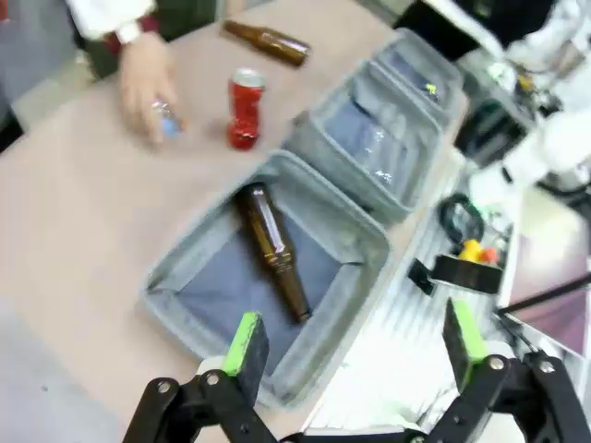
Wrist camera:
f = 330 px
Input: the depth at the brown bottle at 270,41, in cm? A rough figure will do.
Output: The brown bottle at 270,41 appears at a camera distance of 62cm.
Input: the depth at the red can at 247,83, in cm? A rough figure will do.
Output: The red can at 247,83 appears at a camera distance of 43cm.
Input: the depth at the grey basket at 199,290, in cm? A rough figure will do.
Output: The grey basket at 199,290 appears at a camera distance of 41cm.
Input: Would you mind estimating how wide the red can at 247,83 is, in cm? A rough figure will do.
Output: A grasp on the red can at 247,83 requires a jaw opening of about 4cm.
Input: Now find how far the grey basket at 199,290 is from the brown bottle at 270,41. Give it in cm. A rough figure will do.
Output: Between the brown bottle at 270,41 and the grey basket at 199,290, the distance is 51cm.
